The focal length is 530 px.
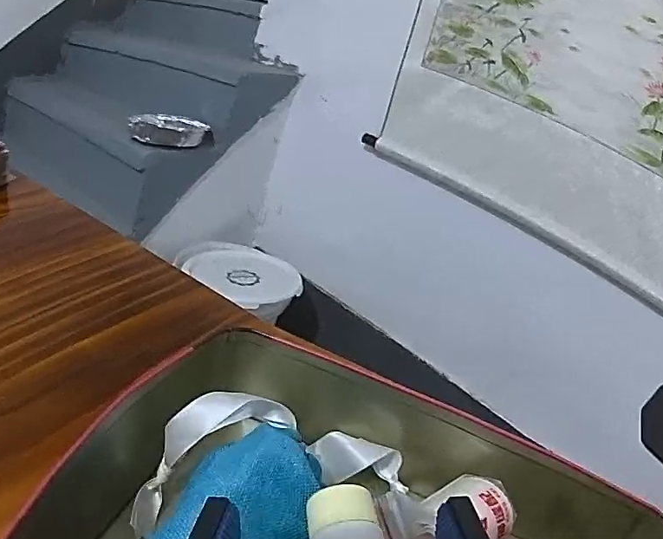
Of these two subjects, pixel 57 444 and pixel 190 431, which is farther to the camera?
pixel 57 444

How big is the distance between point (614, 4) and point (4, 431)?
3.678ft

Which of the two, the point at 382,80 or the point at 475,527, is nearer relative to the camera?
the point at 475,527

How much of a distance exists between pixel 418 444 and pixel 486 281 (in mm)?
956

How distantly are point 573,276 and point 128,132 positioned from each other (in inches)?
40.89

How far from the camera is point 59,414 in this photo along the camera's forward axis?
237mm

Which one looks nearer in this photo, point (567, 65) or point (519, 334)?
point (567, 65)

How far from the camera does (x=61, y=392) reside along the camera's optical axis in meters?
0.251

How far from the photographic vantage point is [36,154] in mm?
1455

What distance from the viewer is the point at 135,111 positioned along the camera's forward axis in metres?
1.393

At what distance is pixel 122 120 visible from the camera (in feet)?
4.240

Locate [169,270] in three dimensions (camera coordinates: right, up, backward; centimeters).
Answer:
(-12.0, 0.2, -38.4)

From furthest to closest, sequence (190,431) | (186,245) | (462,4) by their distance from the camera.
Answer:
(186,245) → (462,4) → (190,431)

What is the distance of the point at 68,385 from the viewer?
257 mm

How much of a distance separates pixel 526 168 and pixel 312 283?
665 mm

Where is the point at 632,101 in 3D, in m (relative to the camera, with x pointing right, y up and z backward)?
(0.564, 0.348, -0.871)

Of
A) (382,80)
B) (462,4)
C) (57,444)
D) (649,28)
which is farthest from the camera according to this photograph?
(382,80)

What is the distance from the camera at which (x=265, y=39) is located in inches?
55.27

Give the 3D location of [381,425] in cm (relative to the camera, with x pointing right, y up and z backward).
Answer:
(2.4, -7.3, -24.4)

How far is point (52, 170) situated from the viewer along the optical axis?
140.1cm

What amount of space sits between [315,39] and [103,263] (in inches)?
43.15

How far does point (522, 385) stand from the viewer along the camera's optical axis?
1.142m

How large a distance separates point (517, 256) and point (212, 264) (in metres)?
0.717
